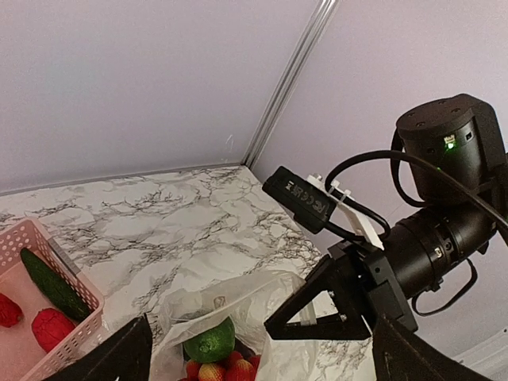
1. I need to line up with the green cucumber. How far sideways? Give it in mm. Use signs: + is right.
-319
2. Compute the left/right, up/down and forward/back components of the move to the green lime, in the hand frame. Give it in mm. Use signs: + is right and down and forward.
-55, 172, 111
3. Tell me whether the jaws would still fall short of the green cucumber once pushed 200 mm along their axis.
Nope.
